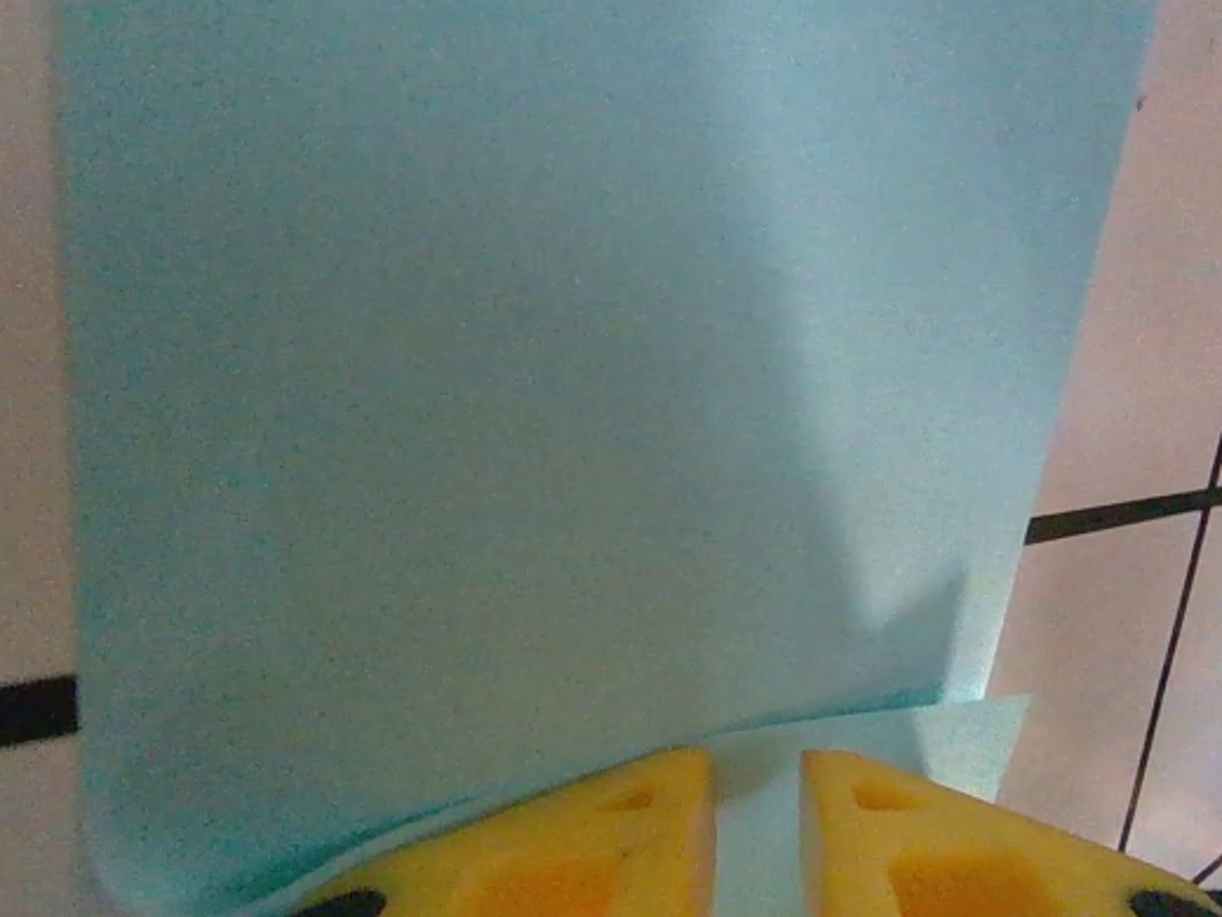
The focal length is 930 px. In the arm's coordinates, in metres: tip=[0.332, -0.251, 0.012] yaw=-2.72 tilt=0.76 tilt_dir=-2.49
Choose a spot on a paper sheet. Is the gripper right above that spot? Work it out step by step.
Paper sheet: pixel (579, 309)
Spot straight below the gripper: (728, 778)
Offset right in the image ≈ -0.015 m
Offset up in the image ≈ 0.049 m
Image right, in the arm's axes = (cos(yaw), sin(yaw)) = (cos(-2.72), sin(-2.72)) = (-0.912, -0.409)
Image up, in the arm's axes = (-sin(yaw), cos(yaw)) = (0.409, -0.912)
Move = offset right × image right + offset up × image up = -0.015 × (-0.912, -0.409) + 0.049 × (0.409, -0.912) = (0.034, -0.039) m
New position = tip + move = (0.332, -0.251) + (0.034, -0.039) = (0.366, -0.290) m
Distance to move = √(0.034² + (-0.039)²) = 0.052 m
Lined up (within 0.02 m)? 0.052 ≥ 0.02, so no
